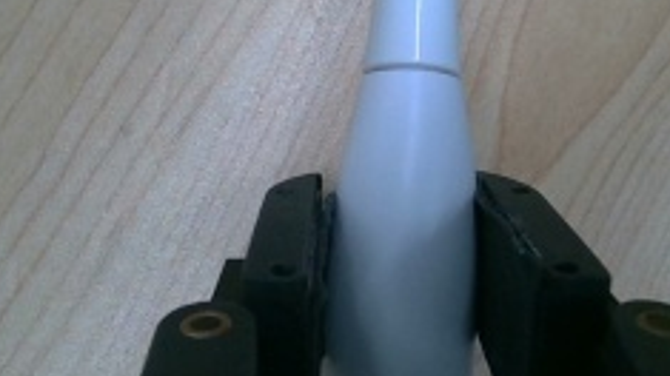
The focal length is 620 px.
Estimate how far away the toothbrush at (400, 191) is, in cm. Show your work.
Actual size ≈ 1.9 cm
Endpoints: (337, 188), (471, 195)
Size in pixels = √((471 − 337)² + (195 − 188)²) = 134 px
Depth = focal length × actual size ÷ size in pixels = 620 × 1.9 ÷ 134 = 8.8 cm
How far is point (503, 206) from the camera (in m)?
0.08
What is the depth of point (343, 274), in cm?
8.8
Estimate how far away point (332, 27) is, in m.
0.12
